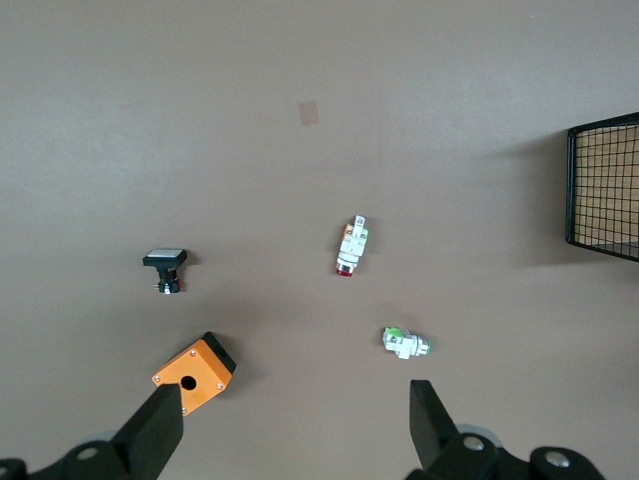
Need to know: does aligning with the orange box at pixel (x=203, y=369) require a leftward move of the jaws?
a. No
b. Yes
b
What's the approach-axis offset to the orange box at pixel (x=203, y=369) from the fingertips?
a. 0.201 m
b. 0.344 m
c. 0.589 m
b
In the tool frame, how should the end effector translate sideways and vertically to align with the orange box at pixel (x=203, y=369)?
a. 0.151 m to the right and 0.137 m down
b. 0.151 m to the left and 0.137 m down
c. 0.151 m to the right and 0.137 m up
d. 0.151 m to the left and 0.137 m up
b
